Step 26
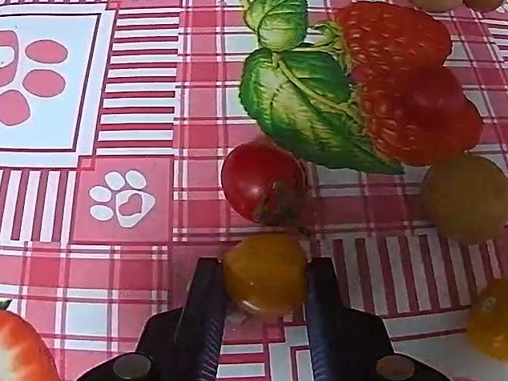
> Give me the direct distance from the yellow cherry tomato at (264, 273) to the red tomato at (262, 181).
1.0 inches.
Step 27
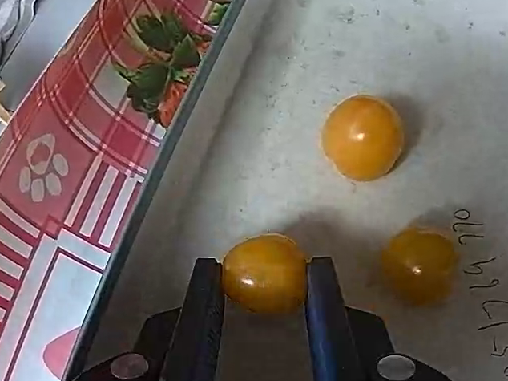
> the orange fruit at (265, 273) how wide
0.8 inches.
